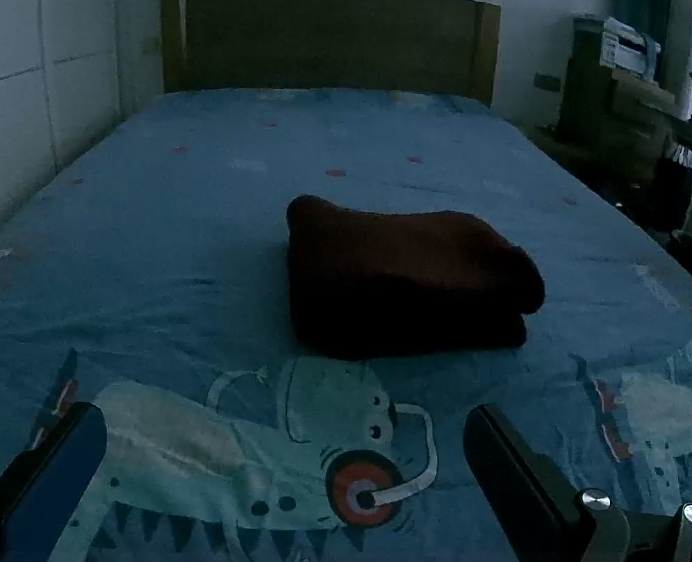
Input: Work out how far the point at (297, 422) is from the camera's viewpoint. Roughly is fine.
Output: approximately 0.3 m
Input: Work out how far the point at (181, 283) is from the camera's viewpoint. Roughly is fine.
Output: approximately 0.4 m
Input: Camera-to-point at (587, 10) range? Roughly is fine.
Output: approximately 1.8 m
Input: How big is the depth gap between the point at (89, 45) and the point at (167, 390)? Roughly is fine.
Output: approximately 1.1 m
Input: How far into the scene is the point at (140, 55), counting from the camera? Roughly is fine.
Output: approximately 1.7 m
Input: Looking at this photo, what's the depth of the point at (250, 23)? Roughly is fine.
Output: approximately 1.7 m
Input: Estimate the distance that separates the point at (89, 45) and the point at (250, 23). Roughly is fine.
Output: approximately 0.7 m
